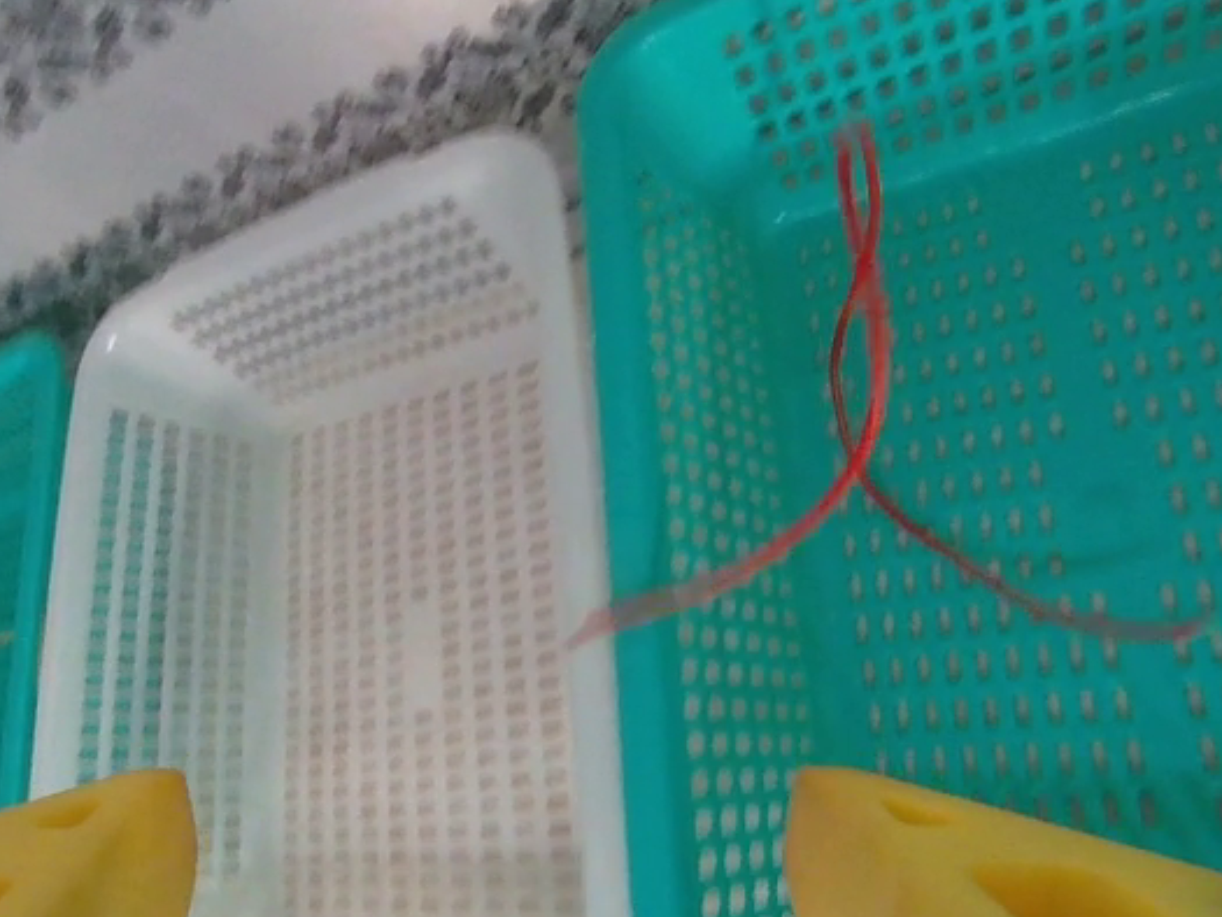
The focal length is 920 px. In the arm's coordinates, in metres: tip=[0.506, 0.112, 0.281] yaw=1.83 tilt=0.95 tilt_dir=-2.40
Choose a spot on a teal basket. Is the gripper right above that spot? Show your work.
Teal basket: at (1029, 52)
Spot straight below the gripper: (917, 807)
Error right in the picture ≈ 0.081 m
Error up in the picture ≈ 0.241 m
Picture right, in the arm's axes = (cos(yaw), sin(yaw)) = (cos(1.83), sin(1.83)) = (-0.256, 0.967)
Picture up, in the arm's axes = (-sin(yaw), cos(yaw)) = (-0.967, -0.256)
Move = error right × picture right + error up × picture up = 0.081 × (-0.256, 0.967) + 0.241 × (-0.967, -0.256) = (-0.254, 0.017) m
Target = tip + move = (0.506, 0.112) + (-0.254, 0.017) = (0.252, 0.129) m
Length of the move = √((-0.254)² + 0.017²) = 0.255 m
Lined up (within 0.02 m)? 0.255 ≥ 0.02, so no
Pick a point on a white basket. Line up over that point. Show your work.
White basket: at (331, 541)
Spot straight below the gripper: (917, 807)
Error right in the picture ≈ -0.251 m
Error up in the picture ≈ 0.127 m
Picture right, in the arm's axes = (cos(yaw), sin(yaw)) = (cos(1.83), sin(1.83)) = (-0.256, 0.967)
Picture up, in the arm's axes = (-sin(yaw), cos(yaw)) = (-0.967, -0.256)
Move = error right × picture right + error up × picture up = -0.251 × (-0.256, 0.967) + 0.127 × (-0.967, -0.256) = (-0.059, -0.275) m
Target = tip + move = (0.506, 0.112) + (-0.059, -0.275) = (0.447, -0.163) m
Length of the move = √((-0.059)² + (-0.275)²) = 0.281 m
Lined up before the move (within 0.02 m)? 0.281 ≥ 0.02, so no
